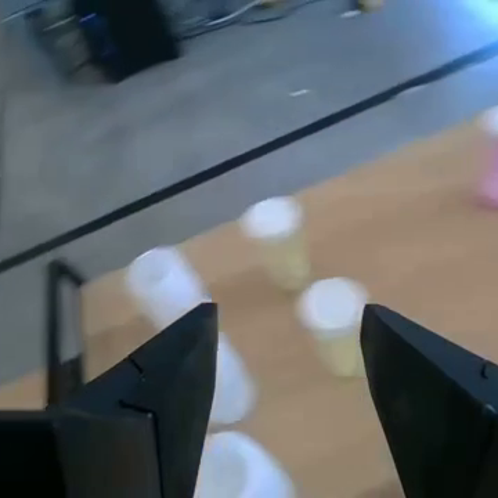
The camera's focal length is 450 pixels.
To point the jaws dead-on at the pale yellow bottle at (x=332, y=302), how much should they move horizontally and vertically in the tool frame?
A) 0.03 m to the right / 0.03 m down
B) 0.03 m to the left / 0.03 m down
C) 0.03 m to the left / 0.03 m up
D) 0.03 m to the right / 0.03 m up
A
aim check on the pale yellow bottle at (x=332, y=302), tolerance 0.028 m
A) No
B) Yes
A
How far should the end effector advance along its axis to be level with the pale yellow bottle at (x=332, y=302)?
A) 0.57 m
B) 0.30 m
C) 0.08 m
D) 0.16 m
C
